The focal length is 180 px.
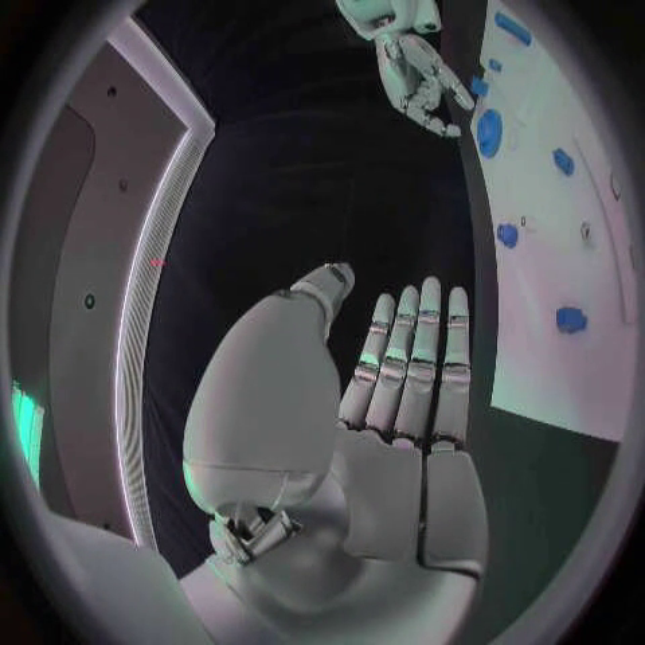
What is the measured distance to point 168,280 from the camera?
686mm

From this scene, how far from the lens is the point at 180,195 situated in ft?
2.531

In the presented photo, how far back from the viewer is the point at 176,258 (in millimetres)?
694
